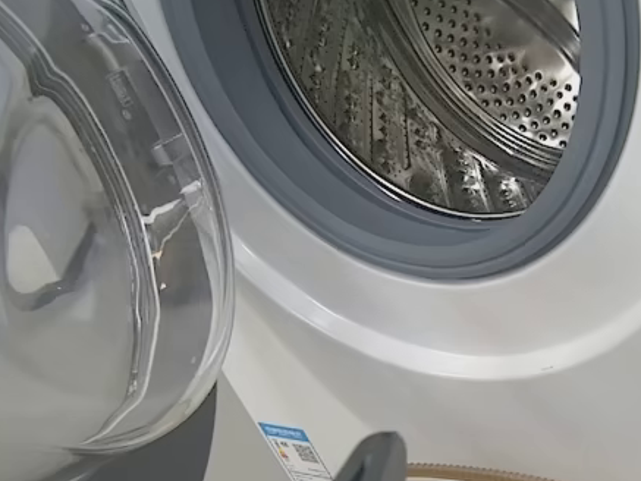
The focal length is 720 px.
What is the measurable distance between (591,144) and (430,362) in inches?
8.89

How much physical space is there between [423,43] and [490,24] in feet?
0.216

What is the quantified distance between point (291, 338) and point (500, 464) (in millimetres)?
200

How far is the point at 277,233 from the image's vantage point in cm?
57.4

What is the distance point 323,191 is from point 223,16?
128 millimetres

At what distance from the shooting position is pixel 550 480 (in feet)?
1.619

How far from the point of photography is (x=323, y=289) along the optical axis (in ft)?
1.889

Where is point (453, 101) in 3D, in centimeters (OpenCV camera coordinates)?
(12.7, -13.4, 70.9)

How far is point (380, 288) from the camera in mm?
544

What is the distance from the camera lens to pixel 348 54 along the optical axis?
0.649 metres

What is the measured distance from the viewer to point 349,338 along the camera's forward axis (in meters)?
0.571

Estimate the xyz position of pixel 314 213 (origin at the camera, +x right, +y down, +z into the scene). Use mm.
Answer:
(-3, -18, 536)

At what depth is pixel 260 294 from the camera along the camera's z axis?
0.609 metres

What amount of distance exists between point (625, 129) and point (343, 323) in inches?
11.15

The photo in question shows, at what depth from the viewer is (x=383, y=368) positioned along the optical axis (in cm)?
56.5

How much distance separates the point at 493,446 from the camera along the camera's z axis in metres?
0.535

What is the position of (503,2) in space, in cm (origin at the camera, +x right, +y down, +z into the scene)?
(16.4, -21.6, 66.2)
